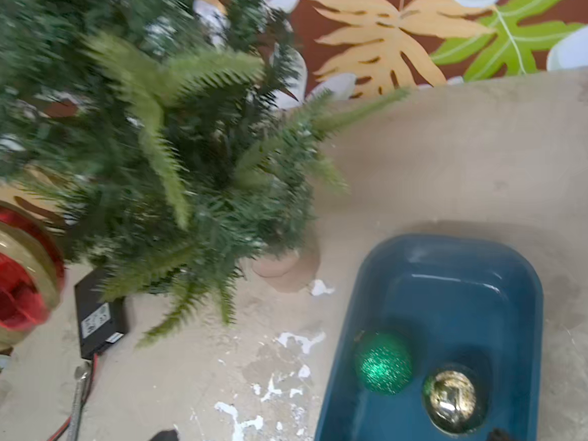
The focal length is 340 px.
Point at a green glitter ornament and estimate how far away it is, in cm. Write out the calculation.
Position in the image: (385, 362)
Edges: (354, 362), (413, 362)
Size in pixels = 413 − 354 = 59 px
True size ≈ 5.4 cm
Distance = focal length × true size ÷ size in pixels = 340 × 5.4 ÷ 59 = 31.1 cm
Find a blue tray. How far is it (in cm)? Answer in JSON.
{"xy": [451, 279], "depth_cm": 37.8}
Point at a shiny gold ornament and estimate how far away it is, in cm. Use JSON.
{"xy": [456, 400], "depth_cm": 28.7}
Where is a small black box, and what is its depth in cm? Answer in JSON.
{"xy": [99, 312], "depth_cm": 52.9}
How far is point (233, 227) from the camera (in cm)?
24.6
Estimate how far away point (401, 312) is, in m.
0.38
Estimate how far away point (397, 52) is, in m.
0.51
